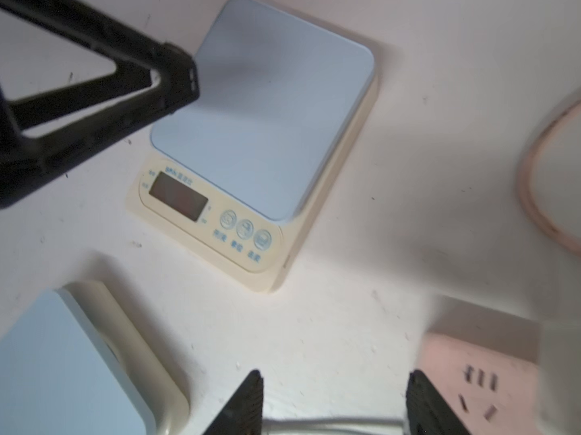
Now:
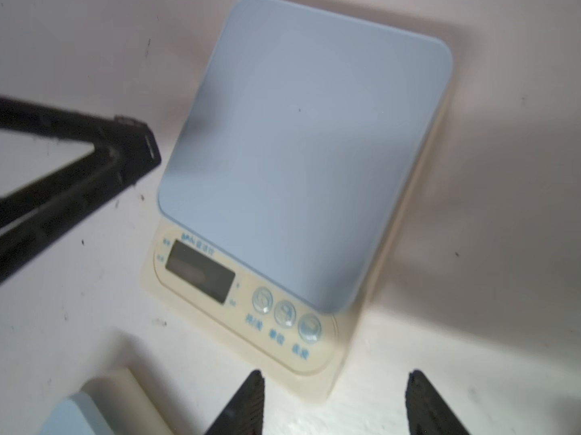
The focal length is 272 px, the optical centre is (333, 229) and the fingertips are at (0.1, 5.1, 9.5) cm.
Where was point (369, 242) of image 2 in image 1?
[312, 175]
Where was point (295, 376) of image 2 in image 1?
[248, 273]
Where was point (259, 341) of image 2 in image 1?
[222, 249]
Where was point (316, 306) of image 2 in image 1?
[272, 218]
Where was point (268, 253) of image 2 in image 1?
[238, 180]
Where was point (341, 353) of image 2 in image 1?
[284, 257]
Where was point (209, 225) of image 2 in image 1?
[193, 157]
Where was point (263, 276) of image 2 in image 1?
[233, 197]
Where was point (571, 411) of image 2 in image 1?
[434, 302]
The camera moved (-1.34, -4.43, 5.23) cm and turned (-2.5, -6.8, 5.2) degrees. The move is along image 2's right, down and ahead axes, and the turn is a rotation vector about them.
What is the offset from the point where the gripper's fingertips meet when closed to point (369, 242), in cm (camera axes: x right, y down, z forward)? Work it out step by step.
In image 1: (312, 175)
Lens distortion: small, but non-square pixels can throw off triangulation
Depth by eye ≈ 11.9 cm
Right of the camera = (x - centre x) * depth / focal length = (369 - 333) * 11.9 / 272 = 1.6 cm
Down from the camera = (y - centre y) * depth / focal length = (242 - 229) * 11.9 / 272 = 0.6 cm
From the fingertips = (right, down, depth) - fingertips = (1.6, 0.6, 11.9) - (0.1, 5.1, 9.5) = (1.5, -4.5, 2.4) cm
Between the fingers? no
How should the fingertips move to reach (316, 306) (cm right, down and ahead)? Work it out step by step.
In image 1: (272, 218)
Lens distortion: small
Without the rotation = (272, 218) rotated by (2.5, 6.8, -5.2) degrees = (304, 210)
Shift in y = 210 - 306 = -96 px
Pixels from centre = 210 - 229 = -19 px
Depth = (focal length * move down - pixels from centre * move ahead) / shift = (272 * (-4.43) - (-19) * 5.23) / (-96) = (-1204.96 - (-99.37)) / (-96) = -1105.59 / (-96) = 11.5 cm
Right of the camera ≈ -0.7 cm
Down from the camera ≈ 3.0 cm
From the fingertips = (right, down, depth) - fingertips = (-0.7, 3.0, 11.5) - (0.1, 5.1, 9.5) = (-0.8, -2.1, 2.0) cm
Between the fingers? no
